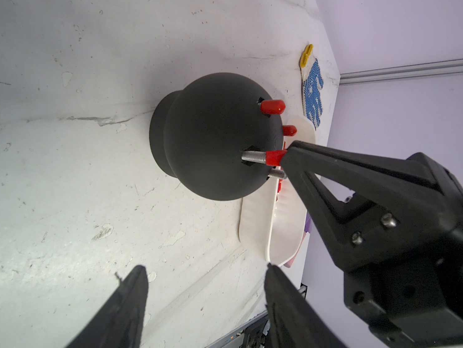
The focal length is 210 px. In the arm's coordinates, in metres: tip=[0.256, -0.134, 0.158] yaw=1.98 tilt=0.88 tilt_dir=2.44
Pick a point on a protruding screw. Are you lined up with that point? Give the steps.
Protruding screw: at (254, 155)
Going straight down, the gripper lands at: (94, 205)
Gap right in the image ≈ 0.074 m
Gap up in the image ≈ 0.045 m
Image right, in the arm's axes = (cos(yaw), sin(yaw)) = (cos(1.98), sin(1.98)) = (-0.398, 0.917)
Image up, in the arm's axes = (-sin(yaw), cos(yaw)) = (-0.917, -0.398)
Move = gap right * image right + gap up * image up = 0.074 * (-0.398, 0.917) + 0.045 * (-0.917, -0.398) = (-0.071, 0.050) m
Target = tip + move = (0.256, -0.134) + (-0.071, 0.050) = (0.185, -0.084) m
Length of the move = sqrt((-0.071)^2 + 0.050^2) = 0.087 m
Lined up (within 0.02 m)? 0.087 >= 0.02, so no
